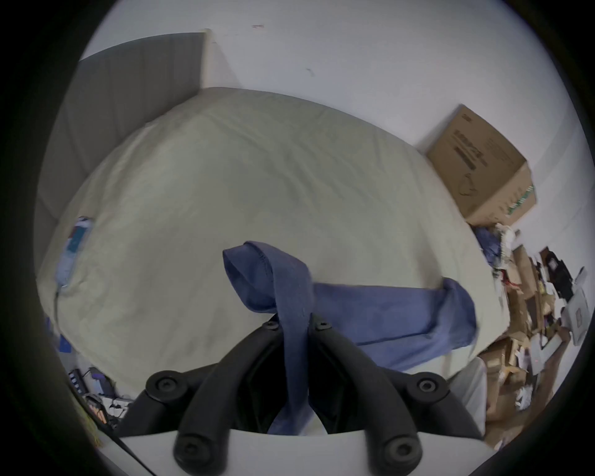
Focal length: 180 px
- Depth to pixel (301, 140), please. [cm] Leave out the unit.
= 49.4
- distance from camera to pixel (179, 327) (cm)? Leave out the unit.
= 18.6
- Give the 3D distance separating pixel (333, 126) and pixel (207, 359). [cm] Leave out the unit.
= 81.7
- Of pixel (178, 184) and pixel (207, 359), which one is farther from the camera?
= pixel (178, 184)
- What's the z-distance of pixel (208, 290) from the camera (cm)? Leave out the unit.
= 22.6
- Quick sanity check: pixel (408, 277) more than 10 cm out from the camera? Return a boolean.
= True
